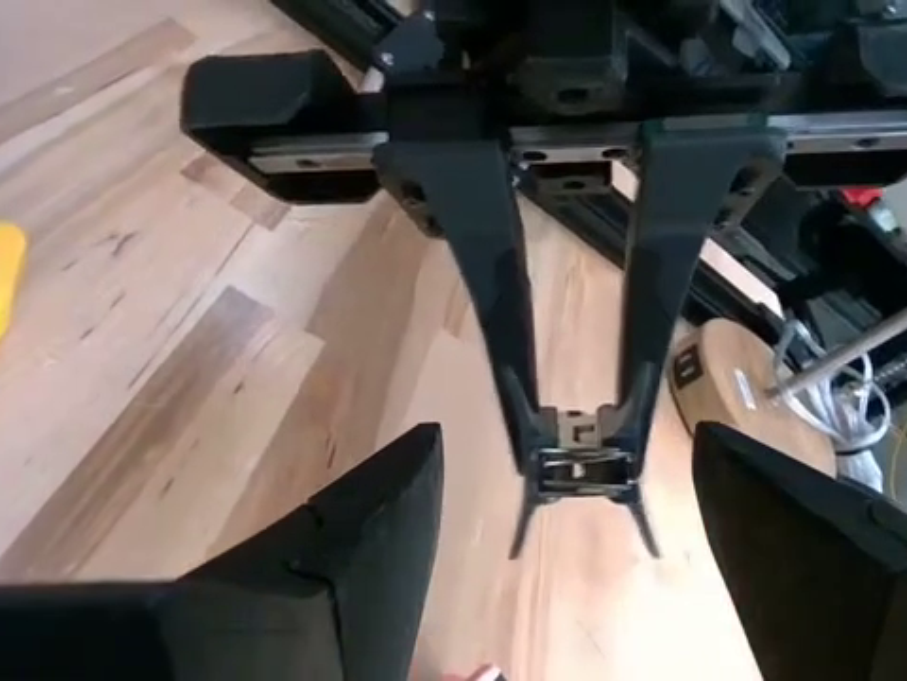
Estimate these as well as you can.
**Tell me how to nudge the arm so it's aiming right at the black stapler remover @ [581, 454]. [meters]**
Right 0.003 m and down 0.019 m

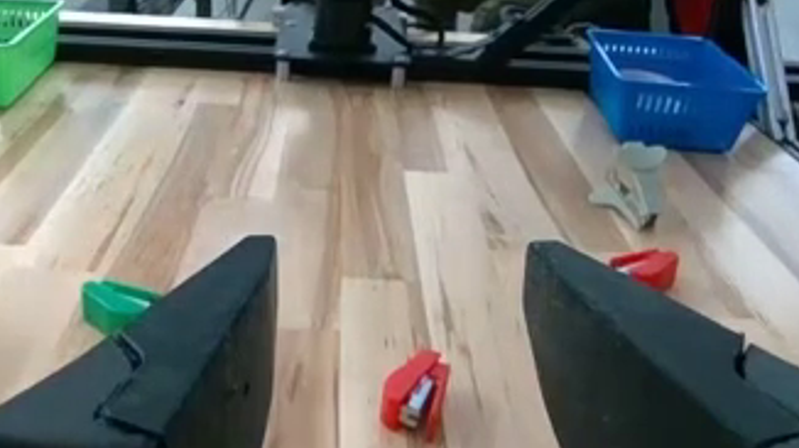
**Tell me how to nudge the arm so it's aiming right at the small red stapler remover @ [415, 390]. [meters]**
Right 0.023 m and down 0.153 m

